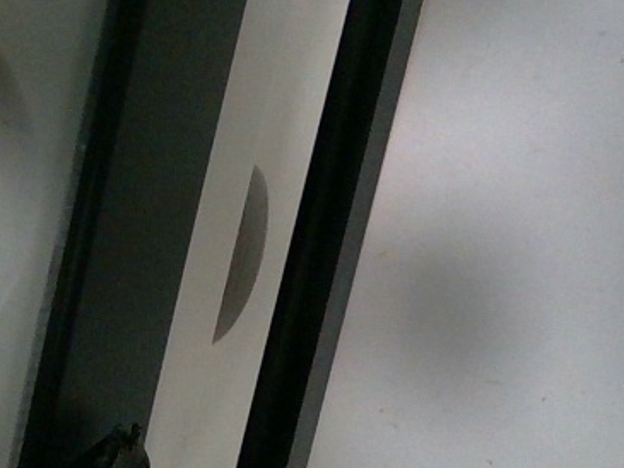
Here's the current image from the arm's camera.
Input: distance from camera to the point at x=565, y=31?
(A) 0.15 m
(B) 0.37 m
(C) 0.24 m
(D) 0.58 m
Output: C
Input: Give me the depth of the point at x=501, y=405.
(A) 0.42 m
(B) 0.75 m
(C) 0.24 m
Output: C
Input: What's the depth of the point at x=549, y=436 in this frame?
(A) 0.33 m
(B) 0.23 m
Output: B
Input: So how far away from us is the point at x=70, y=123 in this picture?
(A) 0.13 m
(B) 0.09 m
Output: B
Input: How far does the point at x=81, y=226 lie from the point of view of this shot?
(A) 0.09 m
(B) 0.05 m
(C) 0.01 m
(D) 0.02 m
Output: A
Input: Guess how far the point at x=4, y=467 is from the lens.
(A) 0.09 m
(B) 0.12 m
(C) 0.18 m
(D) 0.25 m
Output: A
